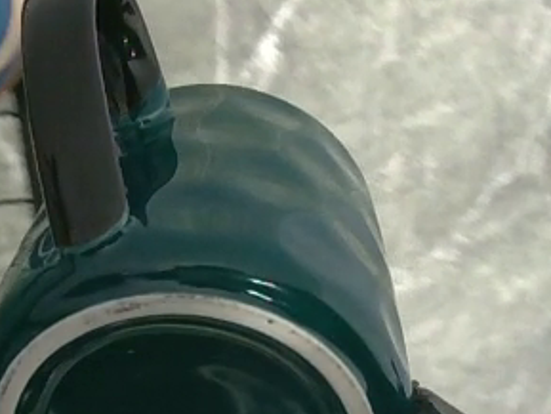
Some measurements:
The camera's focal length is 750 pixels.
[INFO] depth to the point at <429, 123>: 45.8 centimeters
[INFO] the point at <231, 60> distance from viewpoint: 38.4 centimeters
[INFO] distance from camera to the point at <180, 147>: 14.1 centimeters
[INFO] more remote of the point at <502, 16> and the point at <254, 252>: The point at <502, 16>
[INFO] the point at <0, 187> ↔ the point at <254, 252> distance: 23.9 centimeters
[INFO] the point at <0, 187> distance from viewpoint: 32.5 centimeters
